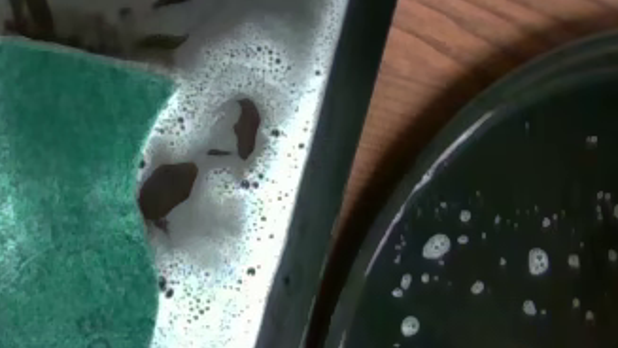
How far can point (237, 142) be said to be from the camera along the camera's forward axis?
0.249 metres

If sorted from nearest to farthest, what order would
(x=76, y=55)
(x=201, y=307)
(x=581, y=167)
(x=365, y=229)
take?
(x=76, y=55)
(x=201, y=307)
(x=365, y=229)
(x=581, y=167)

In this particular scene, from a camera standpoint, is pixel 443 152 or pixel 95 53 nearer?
pixel 95 53

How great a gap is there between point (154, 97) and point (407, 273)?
0.454 feet

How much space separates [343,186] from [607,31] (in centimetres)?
14.9

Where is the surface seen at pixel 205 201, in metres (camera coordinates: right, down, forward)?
(-0.042, 0.011, 0.244)

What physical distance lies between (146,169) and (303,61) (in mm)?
79

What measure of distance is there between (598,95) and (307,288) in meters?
0.173

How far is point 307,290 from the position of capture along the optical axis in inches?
9.74

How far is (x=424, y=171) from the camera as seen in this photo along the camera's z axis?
281mm

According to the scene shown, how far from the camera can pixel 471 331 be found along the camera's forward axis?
29.7 centimetres

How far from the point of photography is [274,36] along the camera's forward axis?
25.5cm

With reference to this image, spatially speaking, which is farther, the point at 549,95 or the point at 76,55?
the point at 549,95

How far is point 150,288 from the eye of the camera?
0.220 metres

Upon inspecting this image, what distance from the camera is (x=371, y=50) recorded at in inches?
10.07

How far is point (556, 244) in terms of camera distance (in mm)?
313

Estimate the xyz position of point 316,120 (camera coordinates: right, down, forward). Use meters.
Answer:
(0.002, -0.022, 0.261)

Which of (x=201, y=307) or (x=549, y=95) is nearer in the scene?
(x=201, y=307)

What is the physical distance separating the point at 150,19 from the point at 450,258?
0.552 ft

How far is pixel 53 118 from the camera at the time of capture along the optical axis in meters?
0.203

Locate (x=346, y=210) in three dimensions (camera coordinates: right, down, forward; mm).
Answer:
(15, 16, 277)

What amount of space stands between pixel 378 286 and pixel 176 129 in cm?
11.3

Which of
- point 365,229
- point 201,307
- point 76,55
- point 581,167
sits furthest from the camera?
point 581,167
